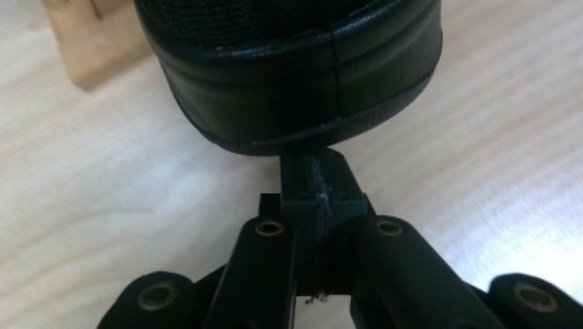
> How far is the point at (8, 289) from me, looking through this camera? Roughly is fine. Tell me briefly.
About 0.13 m.
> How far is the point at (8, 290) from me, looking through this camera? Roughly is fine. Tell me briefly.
About 0.13 m.
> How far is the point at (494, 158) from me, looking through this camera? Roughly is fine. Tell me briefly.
About 0.12 m.
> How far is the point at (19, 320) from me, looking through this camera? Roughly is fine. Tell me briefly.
About 0.13 m.
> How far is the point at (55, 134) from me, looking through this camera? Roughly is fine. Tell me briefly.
About 0.14 m.
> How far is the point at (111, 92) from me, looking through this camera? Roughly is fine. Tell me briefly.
About 0.14 m.
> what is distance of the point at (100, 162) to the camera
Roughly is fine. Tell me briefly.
Close to 0.14 m.
